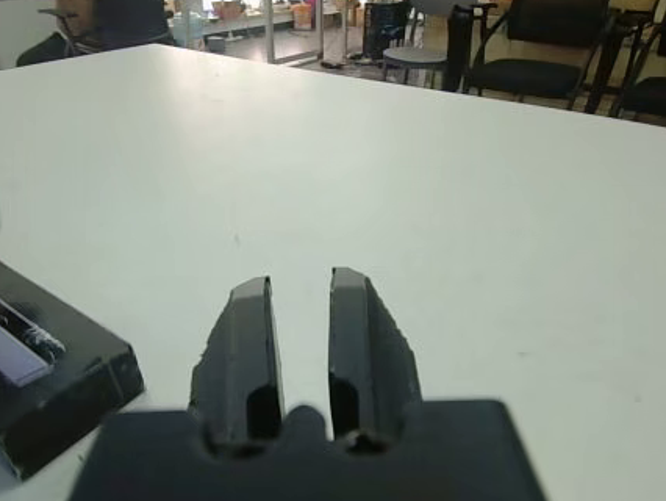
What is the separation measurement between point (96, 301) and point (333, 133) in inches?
12.93

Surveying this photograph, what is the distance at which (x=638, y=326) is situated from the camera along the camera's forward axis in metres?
0.240

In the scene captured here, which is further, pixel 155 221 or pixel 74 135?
pixel 74 135

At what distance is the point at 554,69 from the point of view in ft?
6.932

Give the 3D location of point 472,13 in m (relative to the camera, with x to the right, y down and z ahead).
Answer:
(0.609, -1.027, 2.178)

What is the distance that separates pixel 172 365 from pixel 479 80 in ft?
7.521

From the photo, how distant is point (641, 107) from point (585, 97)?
12.92 inches

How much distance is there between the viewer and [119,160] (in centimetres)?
43.0

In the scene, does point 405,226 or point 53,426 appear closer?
point 53,426

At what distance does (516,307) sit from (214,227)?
0.651 feet

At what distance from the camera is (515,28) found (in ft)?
7.665

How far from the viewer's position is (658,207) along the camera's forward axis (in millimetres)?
367

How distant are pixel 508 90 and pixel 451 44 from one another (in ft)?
1.193

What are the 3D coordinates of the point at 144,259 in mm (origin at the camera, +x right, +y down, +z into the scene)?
(-116, 5, 282)

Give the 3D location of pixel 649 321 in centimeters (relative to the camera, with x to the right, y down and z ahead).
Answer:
(16.5, 3.7, 24.4)

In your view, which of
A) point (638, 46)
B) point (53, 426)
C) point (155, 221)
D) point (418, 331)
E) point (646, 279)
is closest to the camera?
point (53, 426)

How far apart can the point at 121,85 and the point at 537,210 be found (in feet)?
1.978

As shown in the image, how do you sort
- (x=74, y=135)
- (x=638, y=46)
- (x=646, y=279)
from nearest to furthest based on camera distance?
(x=646, y=279) → (x=74, y=135) → (x=638, y=46)

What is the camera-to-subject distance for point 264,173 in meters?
0.408

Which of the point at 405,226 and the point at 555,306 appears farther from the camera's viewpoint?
the point at 405,226

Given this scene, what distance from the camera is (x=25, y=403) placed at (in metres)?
0.154

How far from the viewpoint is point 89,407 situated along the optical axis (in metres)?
0.171

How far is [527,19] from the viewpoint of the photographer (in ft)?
7.528
